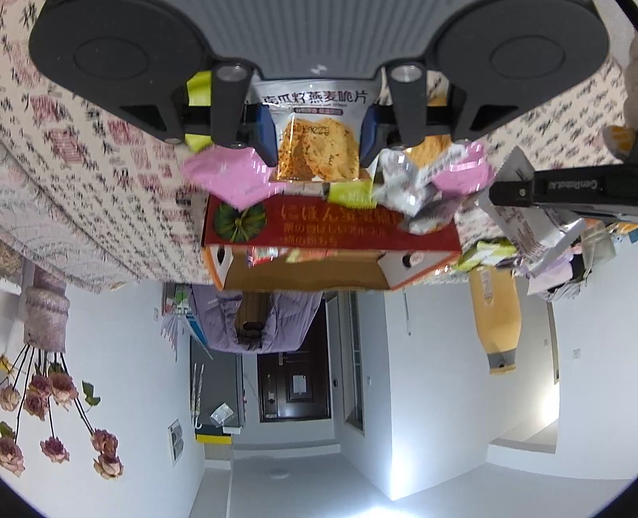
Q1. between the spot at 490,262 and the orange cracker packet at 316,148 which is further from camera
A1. the spot at 490,262

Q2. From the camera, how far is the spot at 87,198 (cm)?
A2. 31.6 cm

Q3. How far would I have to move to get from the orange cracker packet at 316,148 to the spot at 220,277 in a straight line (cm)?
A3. 38.2 cm

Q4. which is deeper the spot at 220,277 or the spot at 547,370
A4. the spot at 547,370

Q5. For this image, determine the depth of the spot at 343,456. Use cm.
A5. 360.4 cm

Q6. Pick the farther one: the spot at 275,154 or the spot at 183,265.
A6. the spot at 183,265

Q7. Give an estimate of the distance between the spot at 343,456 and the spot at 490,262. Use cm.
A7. 456.4 cm

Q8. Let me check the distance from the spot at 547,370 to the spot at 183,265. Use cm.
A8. 466.2 cm

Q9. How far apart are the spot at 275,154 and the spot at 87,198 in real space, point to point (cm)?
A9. 35.5 cm

